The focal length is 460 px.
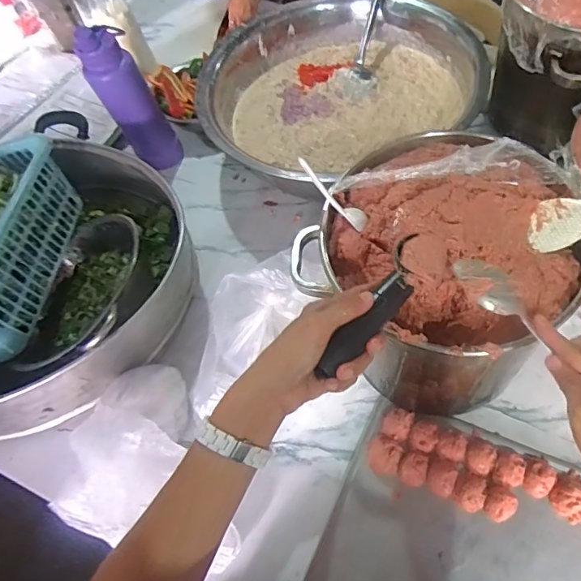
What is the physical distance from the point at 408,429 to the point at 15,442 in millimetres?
584

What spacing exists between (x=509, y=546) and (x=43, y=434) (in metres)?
0.688

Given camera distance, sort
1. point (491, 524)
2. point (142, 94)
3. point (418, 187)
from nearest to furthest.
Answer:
point (418, 187) → point (491, 524) → point (142, 94)

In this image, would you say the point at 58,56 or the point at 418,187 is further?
the point at 58,56

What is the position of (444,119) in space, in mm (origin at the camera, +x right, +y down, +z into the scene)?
(307, -338, 849)

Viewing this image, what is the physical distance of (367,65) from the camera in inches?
38.25

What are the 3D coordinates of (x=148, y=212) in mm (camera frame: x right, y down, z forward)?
(-283, -168, 1034)

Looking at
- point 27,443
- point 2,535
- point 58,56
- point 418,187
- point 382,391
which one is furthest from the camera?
point 2,535

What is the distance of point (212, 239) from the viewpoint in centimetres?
96.1

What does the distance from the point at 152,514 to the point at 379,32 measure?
39.81 inches

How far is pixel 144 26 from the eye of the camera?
136.6 centimetres

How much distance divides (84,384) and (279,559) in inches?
14.57

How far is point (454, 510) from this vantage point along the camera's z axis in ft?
2.016

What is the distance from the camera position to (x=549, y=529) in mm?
569

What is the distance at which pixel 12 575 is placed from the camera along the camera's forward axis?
152.5cm

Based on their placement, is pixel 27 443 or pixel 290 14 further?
pixel 290 14

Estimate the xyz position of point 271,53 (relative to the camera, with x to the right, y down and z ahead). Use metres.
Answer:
(-0.032, -0.526, 1.016)

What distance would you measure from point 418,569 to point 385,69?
0.920 metres

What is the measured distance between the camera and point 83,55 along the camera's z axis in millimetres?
842

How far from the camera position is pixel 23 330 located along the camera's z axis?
0.779 m

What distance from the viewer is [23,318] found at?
0.770 meters

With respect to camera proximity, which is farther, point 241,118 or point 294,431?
point 241,118

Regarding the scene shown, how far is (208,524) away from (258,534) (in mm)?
340
